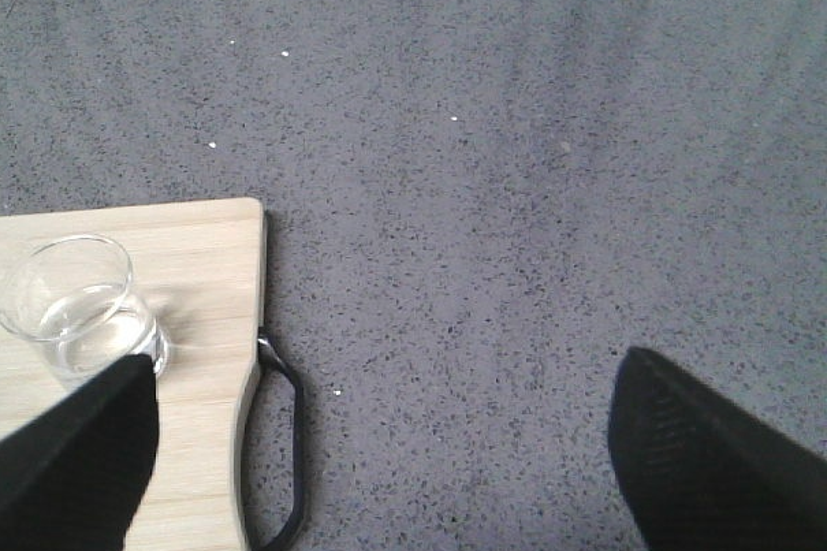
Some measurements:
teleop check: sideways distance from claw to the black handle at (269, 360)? For the black handle at (269, 360): 5.5 centimeters to the left.
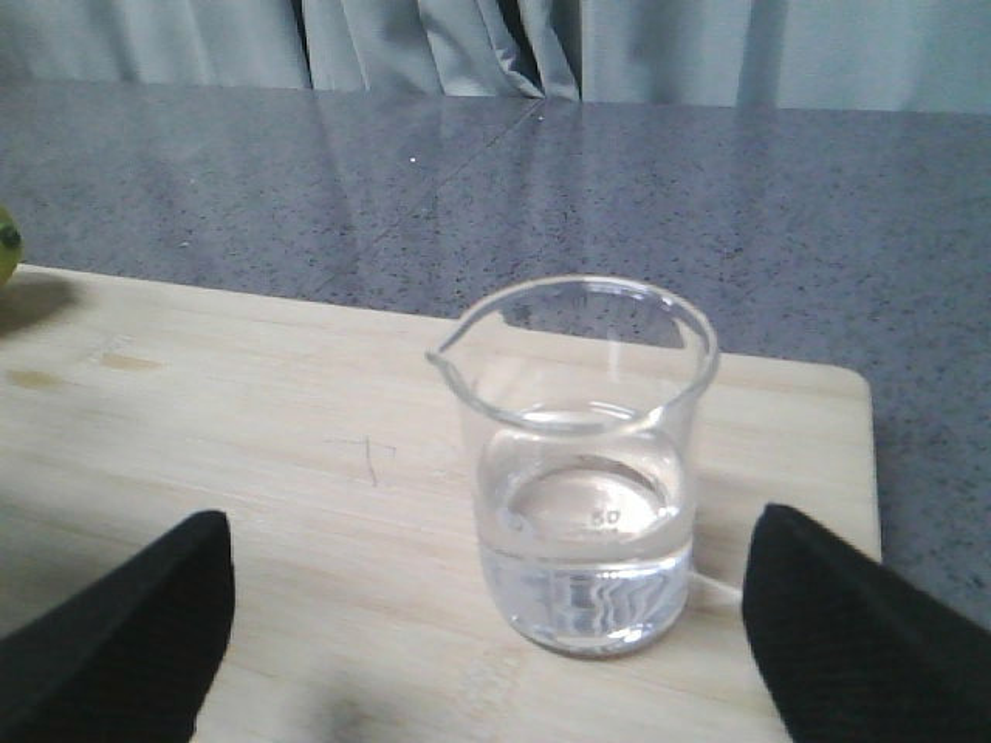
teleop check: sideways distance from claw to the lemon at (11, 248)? For the lemon at (11, 248): 17.3 centimeters to the left.
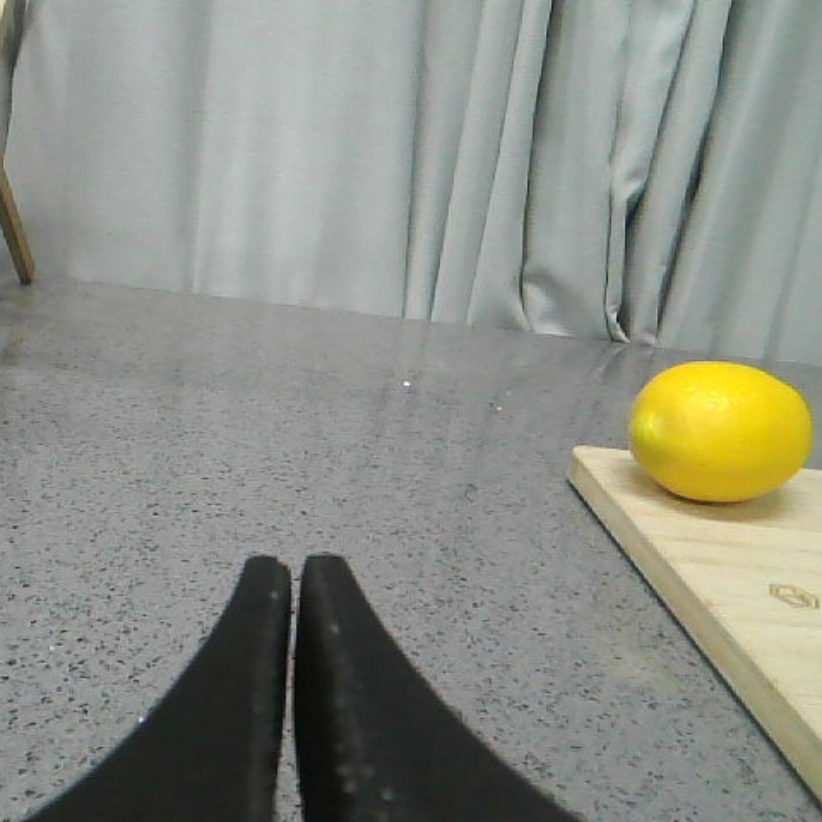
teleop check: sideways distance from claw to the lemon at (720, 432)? For the lemon at (720, 432): 18.6 centimeters to the right.
